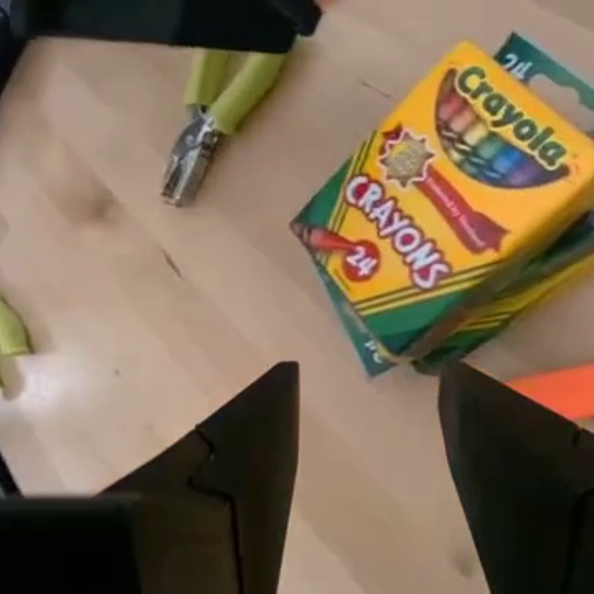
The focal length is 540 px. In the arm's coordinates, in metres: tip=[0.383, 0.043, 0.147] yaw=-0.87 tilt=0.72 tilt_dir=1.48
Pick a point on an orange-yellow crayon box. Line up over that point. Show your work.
Orange-yellow crayon box: at (476, 174)
Going straight down, the gripper lands at: (527, 372)
Offset right in the picture ≈ 0.001 m
Offset up in the picture ≈ 0.068 m
Picture right, in the arm's axes = (cos(yaw), sin(yaw)) = (cos(-0.87), sin(-0.87)) = (0.645, -0.764)
Picture up, in the arm's axes = (-sin(yaw), cos(yaw)) = (0.764, 0.645)
Move = offset right × picture right + offset up × picture up = 0.001 × (0.645, -0.764) + 0.068 × (0.764, 0.645) = (0.053, 0.043) m
Target = tip + move = (0.383, 0.043) + (0.053, 0.043) = (0.436, 0.086) m
Distance to move = √(0.053² + 0.043²) = 0.068 m
Lined up already (within 0.02 m)? 0.068 ≥ 0.02, so no
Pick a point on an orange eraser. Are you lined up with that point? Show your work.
Orange eraser: at (581, 393)
Going straight down, the gripper lands at: (527, 372)
Offset right in the picture ≈ 0.023 m
Offset up in the picture ≈ -0.009 m
Picture right, in the arm's axes = (cos(yaw), sin(yaw)) = (cos(-0.87), sin(-0.87)) = (0.645, -0.764)
Picture up, in the arm's axes = (-sin(yaw), cos(yaw)) = (0.764, 0.645)
Move = offset right × picture right + offset up × picture up = 0.023 × (0.645, -0.764) + (-0.009) × (0.764, 0.645) = (0.008, -0.023) m
Target = tip + move = (0.383, 0.043) + (0.008, -0.023) = (0.391, 0.020) m
Distance to move = √(0.008² + (-0.023)²) = 0.024 m
Lined up (within 0.02 m)? 0.024 ≥ 0.02, so no
